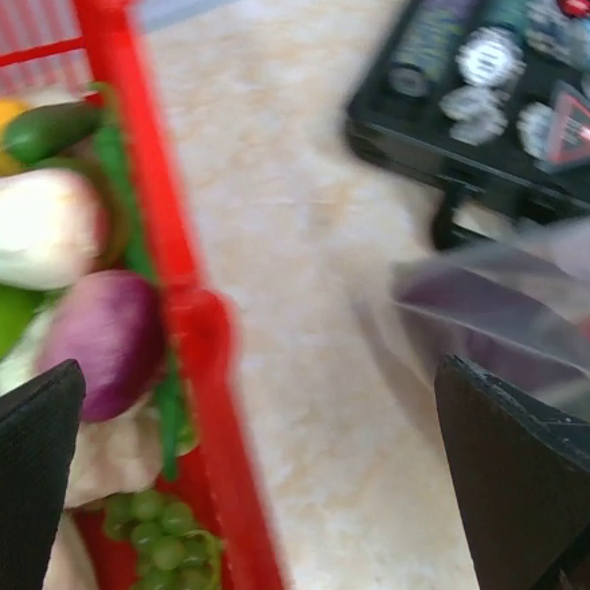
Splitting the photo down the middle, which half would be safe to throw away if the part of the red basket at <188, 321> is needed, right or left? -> right
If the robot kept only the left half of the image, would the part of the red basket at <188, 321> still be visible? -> yes
